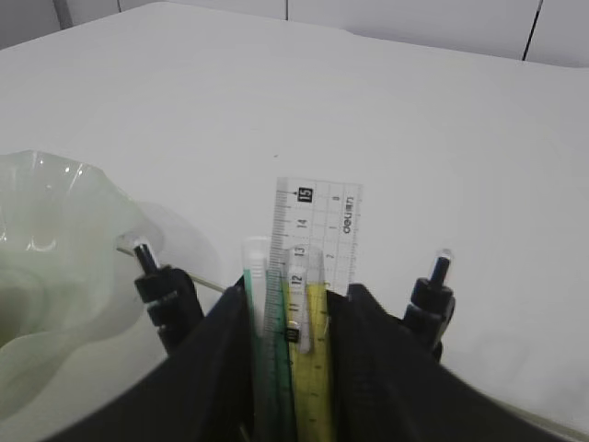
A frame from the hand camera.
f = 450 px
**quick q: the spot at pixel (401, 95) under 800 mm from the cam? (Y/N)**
Y.

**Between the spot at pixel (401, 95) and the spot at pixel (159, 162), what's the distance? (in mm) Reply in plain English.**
Taking depth into account, the spot at pixel (401, 95) and the spot at pixel (159, 162) are 307 mm apart.

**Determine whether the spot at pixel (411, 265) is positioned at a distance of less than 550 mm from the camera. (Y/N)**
Y.

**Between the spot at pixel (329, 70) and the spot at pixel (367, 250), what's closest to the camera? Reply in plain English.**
Comparing how far the spot at pixel (329, 70) and the spot at pixel (367, 250) are from the camera, the nearer is the spot at pixel (367, 250).

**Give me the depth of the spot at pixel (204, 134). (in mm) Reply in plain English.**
The distance between the lens and the spot at pixel (204, 134) is 474 mm.

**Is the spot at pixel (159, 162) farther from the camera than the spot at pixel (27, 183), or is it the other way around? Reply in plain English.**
Of the spot at pixel (159, 162) and the spot at pixel (27, 183), the one with the larger depth is the spot at pixel (159, 162).

